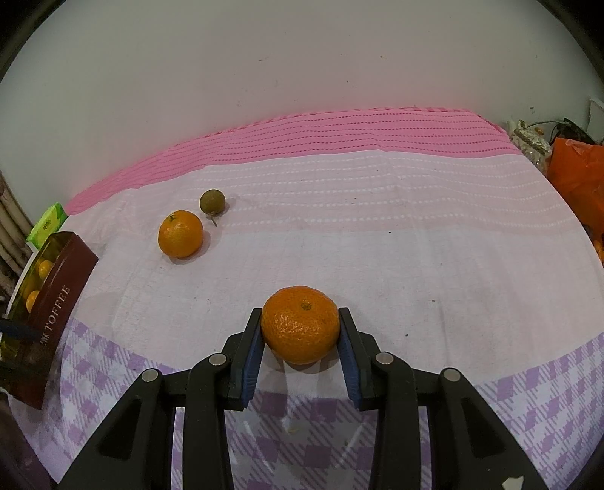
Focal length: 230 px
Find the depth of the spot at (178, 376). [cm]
Roughly 7.0 cm.

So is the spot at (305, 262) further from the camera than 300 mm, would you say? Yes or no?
No

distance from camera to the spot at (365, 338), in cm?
It's roughly 9.5 cm from the lens.

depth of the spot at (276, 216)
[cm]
Maybe 19.1 cm.

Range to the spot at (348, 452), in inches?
It's roughly 3.0 in from the lens.

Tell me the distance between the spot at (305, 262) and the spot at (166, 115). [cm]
Just about 43.7 cm.

